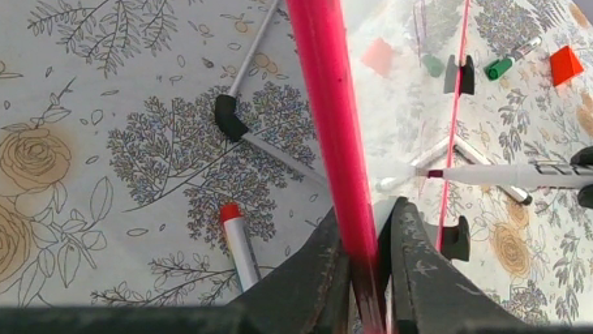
| Euclidean distance to the floral table cover at x=17, y=22 from fingertips | 20.1 centimetres |
